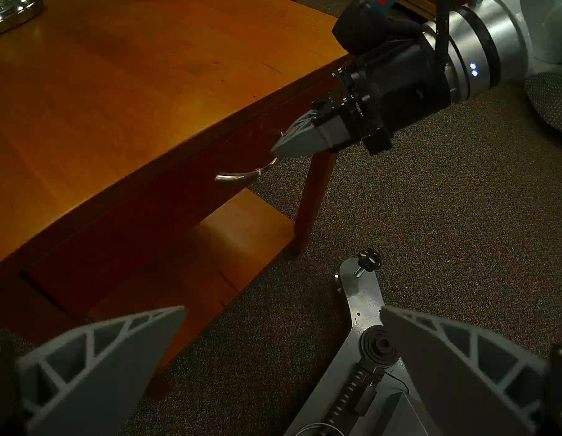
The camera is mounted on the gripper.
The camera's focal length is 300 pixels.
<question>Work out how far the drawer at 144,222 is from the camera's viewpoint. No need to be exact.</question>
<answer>25 centimetres</answer>
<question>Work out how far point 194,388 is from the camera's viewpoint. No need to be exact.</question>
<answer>64 centimetres</answer>
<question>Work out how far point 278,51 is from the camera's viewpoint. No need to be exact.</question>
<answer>35 centimetres</answer>
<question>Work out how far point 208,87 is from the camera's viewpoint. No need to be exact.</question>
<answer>29 centimetres</answer>
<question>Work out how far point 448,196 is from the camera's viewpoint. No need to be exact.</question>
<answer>114 centimetres</answer>
